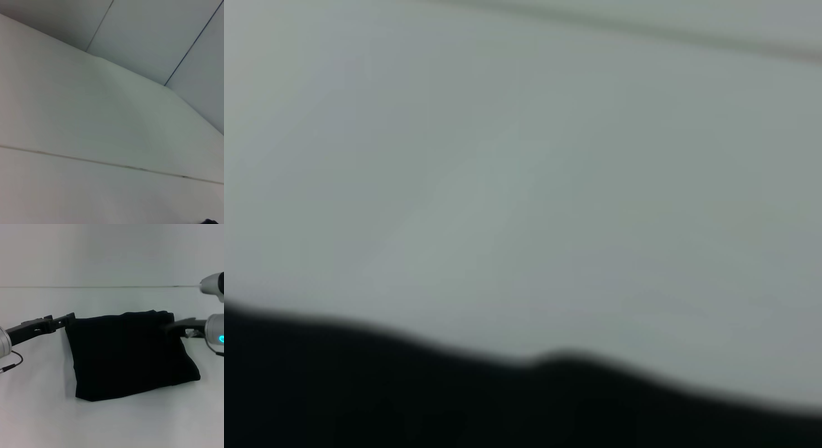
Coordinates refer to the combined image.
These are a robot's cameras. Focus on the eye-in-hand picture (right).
i need the depth for pixel 778,186
(in m) Number only.
Answer: 0.314
Calculate the distance from pixel 445,188 to pixel 390,355. (in m) Number only.
Answer: 0.064
Distance between pixel 610,101 and pixel 608,422 please
(in m) Number only.
Answer: 0.112
Does the gap between the lens and pixel 425,366 exceed 0.1 meters? Write 1 for yes and 0 for no.
Answer: 1
Depth to pixel 610,101, please. (in m) Number only.
Answer: 0.351
